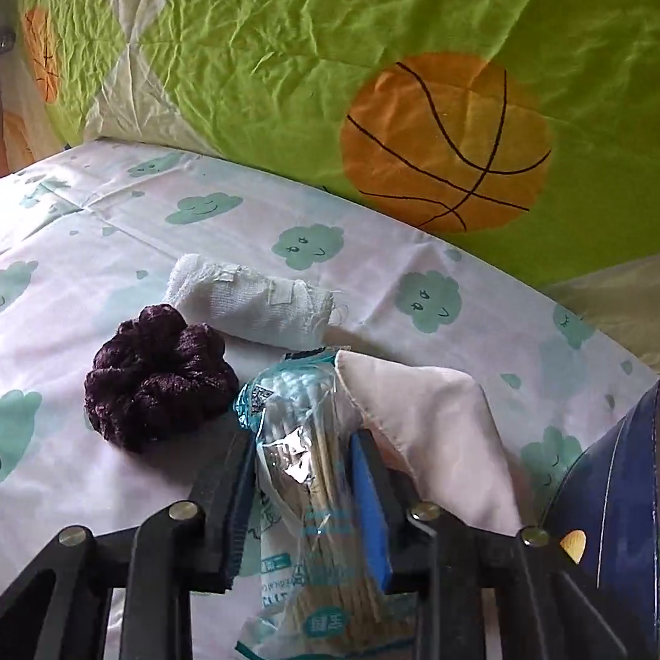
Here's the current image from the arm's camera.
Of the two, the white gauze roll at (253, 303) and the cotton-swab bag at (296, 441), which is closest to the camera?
The cotton-swab bag
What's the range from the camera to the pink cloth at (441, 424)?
Roughly 11.5 cm
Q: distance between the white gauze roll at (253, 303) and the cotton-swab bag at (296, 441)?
Roughly 7.5 cm
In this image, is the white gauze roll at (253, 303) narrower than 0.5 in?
No
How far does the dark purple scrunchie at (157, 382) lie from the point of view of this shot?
Roughly 12.8 cm
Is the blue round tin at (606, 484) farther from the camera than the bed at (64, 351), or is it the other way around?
The bed
